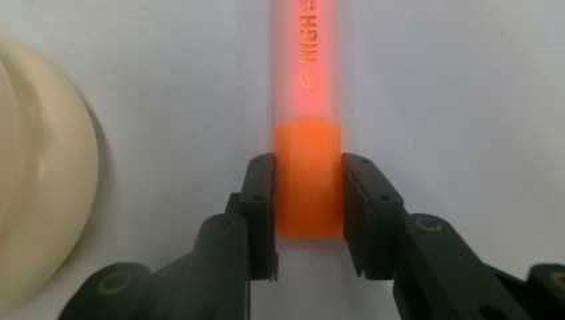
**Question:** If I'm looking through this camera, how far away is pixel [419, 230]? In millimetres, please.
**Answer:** Approximately 65 millimetres.

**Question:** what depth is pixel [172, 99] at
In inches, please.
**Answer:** Approximately 4.6 inches.

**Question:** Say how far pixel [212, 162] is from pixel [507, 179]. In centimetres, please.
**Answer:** Approximately 11.5 centimetres.

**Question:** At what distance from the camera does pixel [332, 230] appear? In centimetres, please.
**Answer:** Approximately 8.5 centimetres.

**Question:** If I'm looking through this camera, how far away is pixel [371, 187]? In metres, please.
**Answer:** Approximately 0.074 metres.

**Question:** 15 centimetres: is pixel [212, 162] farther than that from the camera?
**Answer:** No.

